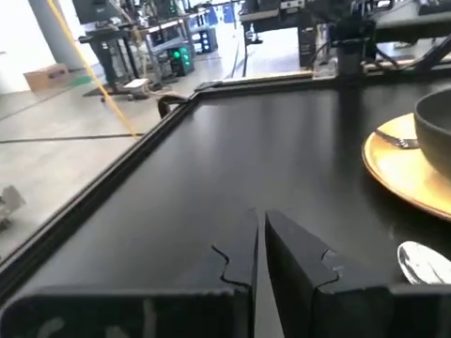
- I'm teleoperating. How do I nudge the gripper in its own frame to get to the spoon near (x=427, y=268)?
(A) 136 millimetres to the right, 92 millimetres up, 95 millimetres forward
(B) 136 millimetres to the left, 92 millimetres up, 95 millimetres forward
(C) 136 millimetres to the left, 92 millimetres down, 95 millimetres forward
(D) 136 millimetres to the right, 92 millimetres down, 95 millimetres forward
- D
- Is the fork further left than the gripper is?
(A) Yes
(B) No
- B
- side-to-side offset of the tray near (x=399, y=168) from fingertips
(A) 175 millimetres to the left
(B) 175 millimetres to the right
- B
- How far must the end effector move forward until its tips are level with the fork?
(A) 669 millimetres
(B) 427 millimetres
(C) 272 millimetres
(D) 174 millimetres
- C
- How far away along the pointing direction is the tray from the gripper fingertips?
(A) 226 millimetres
(B) 480 millimetres
- A
